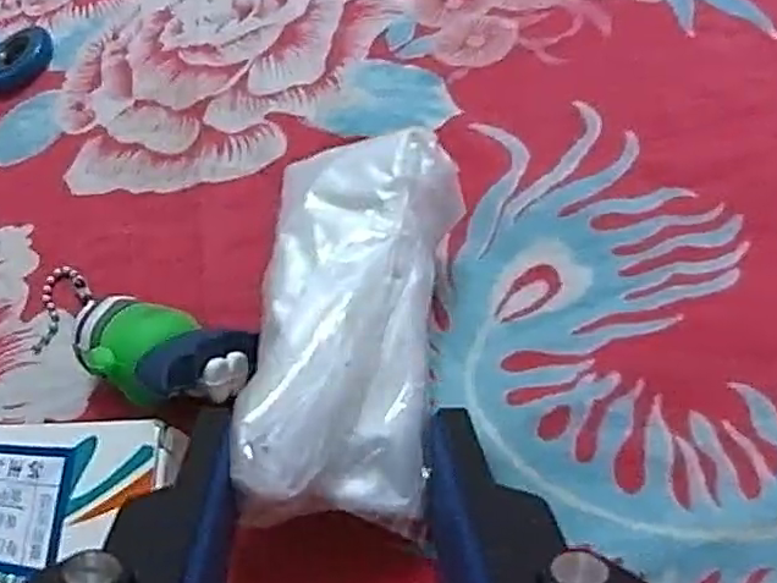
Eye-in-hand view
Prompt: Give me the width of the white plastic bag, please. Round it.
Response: 1 inch

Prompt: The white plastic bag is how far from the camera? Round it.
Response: About 4 inches from the camera.

